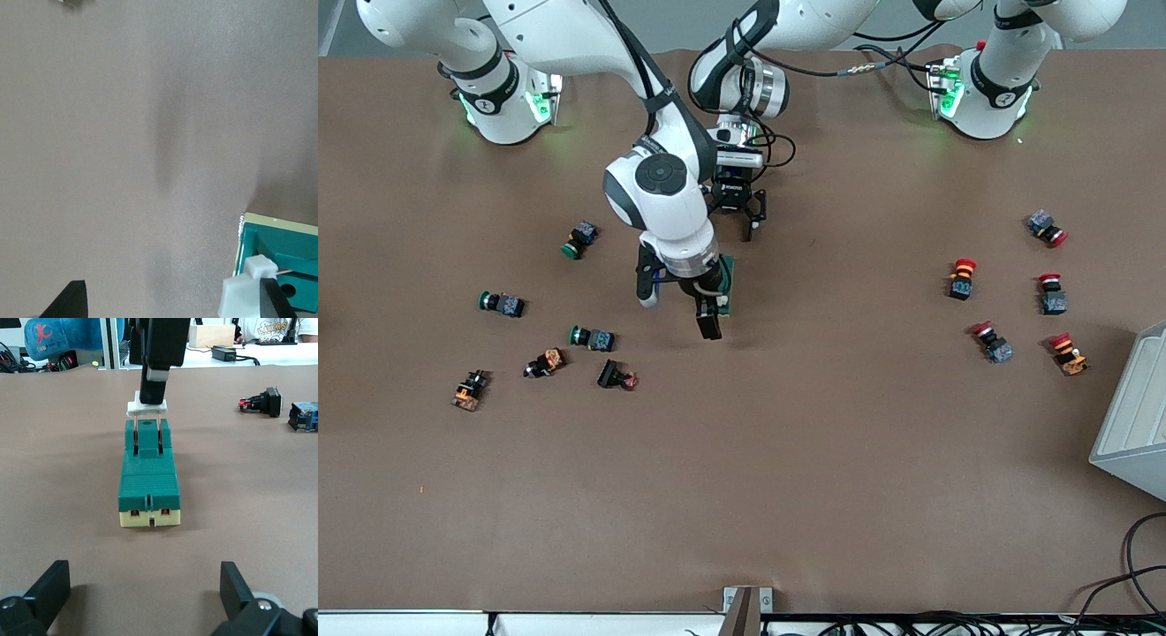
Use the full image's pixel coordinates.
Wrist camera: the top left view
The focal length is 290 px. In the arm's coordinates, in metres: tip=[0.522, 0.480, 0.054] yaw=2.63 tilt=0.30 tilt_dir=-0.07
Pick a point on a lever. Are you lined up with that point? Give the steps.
Lever: pixel (243, 300)
Spot straight below the gripper: (196, 242)
Gap right in the picture ≈ 0.039 m
Gap up in the picture ≈ -0.002 m
Picture right, in the arm's axes = (cos(yaw), sin(yaw)) = (cos(2.63), sin(2.63)) = (-0.872, 0.490)
Picture up, in the arm's axes = (-sin(yaw), cos(yaw)) = (-0.490, -0.872)
Move = gap right × picture right + gap up × picture up = 0.039 × (-0.872, 0.490) + (-0.002) × (-0.490, -0.872) = (-0.033, 0.021) m
Target = tip + move = (0.522, 0.480) + (-0.033, 0.021) = (0.489, 0.501) m
Distance to move = √((-0.033)² + 0.021²) = 0.039 m
Lined up (within 0.02 m)? 0.039 ≥ 0.02, so no
